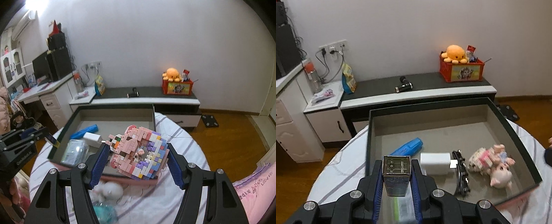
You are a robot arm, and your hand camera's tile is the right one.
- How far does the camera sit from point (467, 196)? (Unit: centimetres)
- approximately 21.3 centimetres
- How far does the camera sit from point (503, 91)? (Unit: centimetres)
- approximately 155.9 centimetres
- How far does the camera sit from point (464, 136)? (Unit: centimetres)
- approximately 32.1 centimetres
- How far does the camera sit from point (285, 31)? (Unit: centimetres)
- approximately 69.9 centimetres
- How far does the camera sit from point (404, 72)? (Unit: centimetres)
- approximately 128.1 centimetres
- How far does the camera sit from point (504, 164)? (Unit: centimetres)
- approximately 21.8 centimetres
